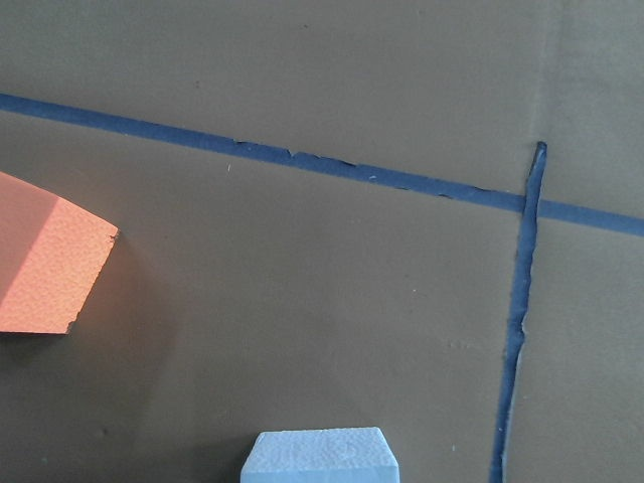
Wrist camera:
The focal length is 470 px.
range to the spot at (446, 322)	0.246 m
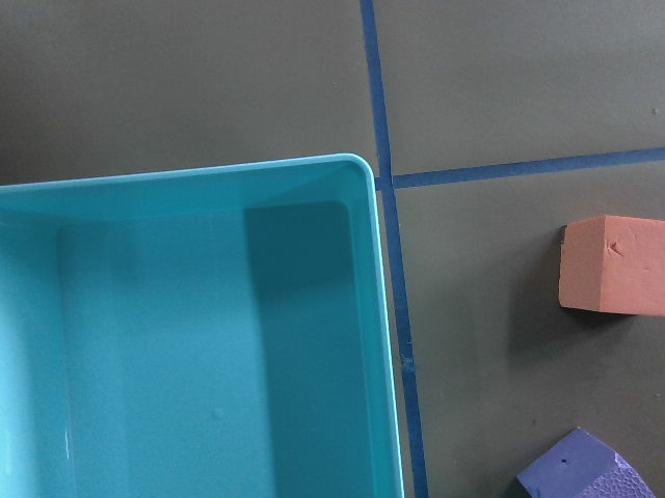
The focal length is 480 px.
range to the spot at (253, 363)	0.358 m
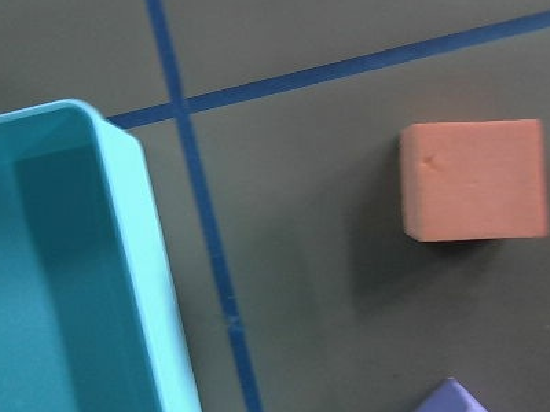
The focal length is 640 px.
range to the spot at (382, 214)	0.388 m
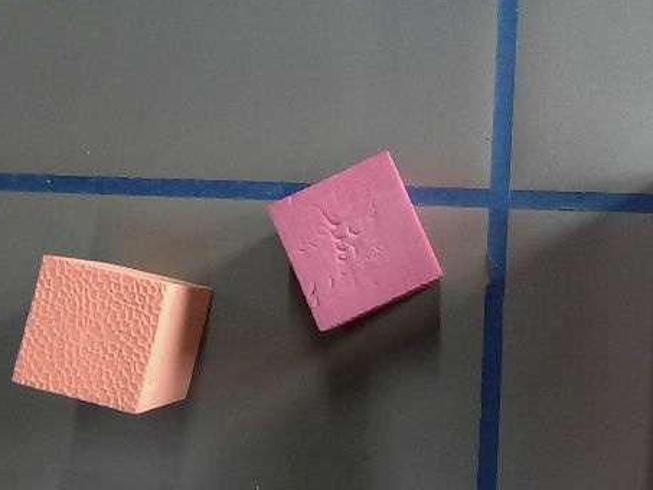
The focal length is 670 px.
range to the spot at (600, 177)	0.335 m
